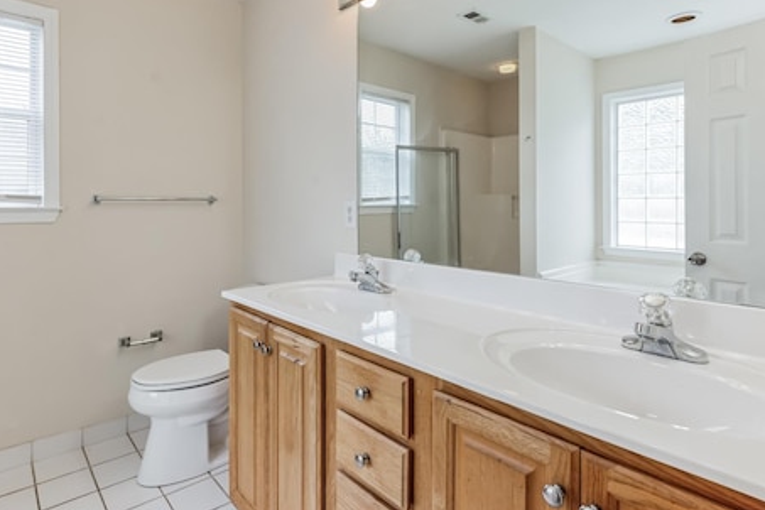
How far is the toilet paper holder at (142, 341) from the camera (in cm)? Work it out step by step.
Opposite edges: (118, 345), (163, 335)
Physical span ≈ 24.2 cm
Span in the image = √((163 − 118)² + (345 − 335)²) = 46 px
Focal length ≈ 450 px
Depth = focal length × physical span ÷ span in the image = 450 × 24.2 ÷ 46 = 236.7 cm
